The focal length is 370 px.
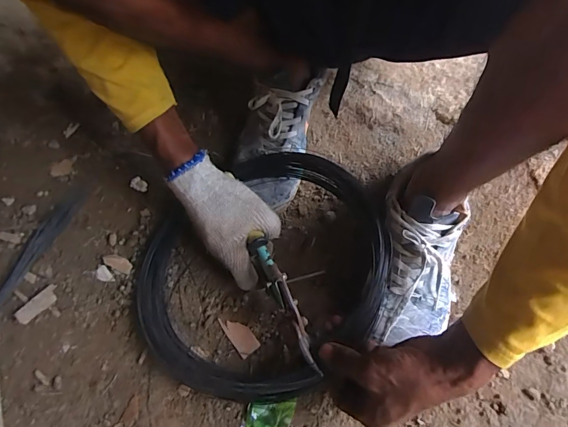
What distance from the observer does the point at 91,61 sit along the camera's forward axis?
34.1 cm

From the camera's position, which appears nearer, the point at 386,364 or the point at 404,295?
the point at 386,364

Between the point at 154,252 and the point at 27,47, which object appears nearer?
the point at 154,252

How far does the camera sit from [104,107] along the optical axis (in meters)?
0.62

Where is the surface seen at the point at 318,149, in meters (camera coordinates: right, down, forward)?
(0.055, -0.100, 0.590)

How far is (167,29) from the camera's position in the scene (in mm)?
288

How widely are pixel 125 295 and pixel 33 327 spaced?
0.11 meters

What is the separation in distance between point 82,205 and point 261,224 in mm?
299

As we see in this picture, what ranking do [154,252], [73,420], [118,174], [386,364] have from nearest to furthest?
[386,364] < [73,420] < [154,252] < [118,174]

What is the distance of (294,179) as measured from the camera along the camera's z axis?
0.54m

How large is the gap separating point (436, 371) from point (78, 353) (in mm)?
406

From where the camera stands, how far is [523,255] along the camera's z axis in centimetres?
30.3

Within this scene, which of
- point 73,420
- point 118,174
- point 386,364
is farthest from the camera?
point 118,174

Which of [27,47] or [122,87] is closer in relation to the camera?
[122,87]

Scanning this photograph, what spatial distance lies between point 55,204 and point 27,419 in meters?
0.28

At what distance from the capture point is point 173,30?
0.961 ft

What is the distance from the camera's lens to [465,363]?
30.6 centimetres

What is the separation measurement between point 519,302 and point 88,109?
0.65 meters

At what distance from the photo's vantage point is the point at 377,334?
42.9 centimetres

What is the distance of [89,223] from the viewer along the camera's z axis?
0.54 meters

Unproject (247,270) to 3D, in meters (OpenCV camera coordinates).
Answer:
(-0.043, 0.068, 0.438)

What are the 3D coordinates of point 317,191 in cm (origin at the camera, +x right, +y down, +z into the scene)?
(5.1, -3.3, 56.8)

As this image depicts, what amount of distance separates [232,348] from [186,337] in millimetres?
59
